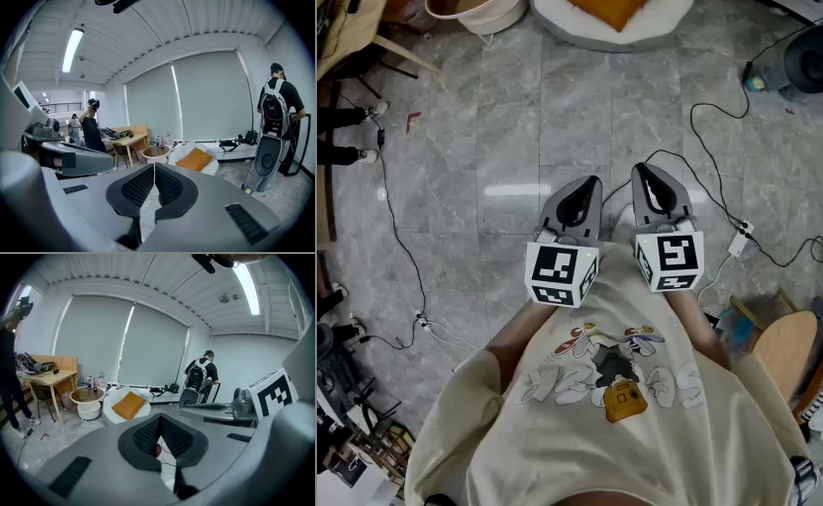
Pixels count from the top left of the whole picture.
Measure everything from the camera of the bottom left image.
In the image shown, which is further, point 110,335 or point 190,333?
point 190,333

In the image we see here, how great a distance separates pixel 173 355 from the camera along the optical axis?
2140 millimetres

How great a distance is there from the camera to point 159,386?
221.4 cm

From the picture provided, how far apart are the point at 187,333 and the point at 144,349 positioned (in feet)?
5.104

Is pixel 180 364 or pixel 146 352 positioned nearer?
pixel 146 352

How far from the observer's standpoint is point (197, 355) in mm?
2245

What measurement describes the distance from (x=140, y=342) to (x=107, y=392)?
4.535 ft

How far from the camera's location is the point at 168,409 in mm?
1997

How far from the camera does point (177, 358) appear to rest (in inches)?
87.86

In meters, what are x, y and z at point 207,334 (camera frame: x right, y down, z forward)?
(1.870, -1.682, 2.241)

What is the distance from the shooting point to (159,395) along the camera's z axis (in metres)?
1.963

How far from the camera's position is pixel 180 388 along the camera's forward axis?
7.560 ft

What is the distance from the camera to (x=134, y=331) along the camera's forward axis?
1.514m

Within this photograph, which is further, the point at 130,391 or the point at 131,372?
the point at 131,372

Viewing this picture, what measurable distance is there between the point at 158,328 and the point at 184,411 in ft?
6.923

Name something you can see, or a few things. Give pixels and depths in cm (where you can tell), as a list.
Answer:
- white round chair (109, 410): 100.9 cm
- wooden desk (49, 379)
- orange cushion (129, 404): 119.2 cm
- round side table (87, 397)

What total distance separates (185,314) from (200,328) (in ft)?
2.361

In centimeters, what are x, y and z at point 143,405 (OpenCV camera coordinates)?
(-28.1, 53.7, 137.9)
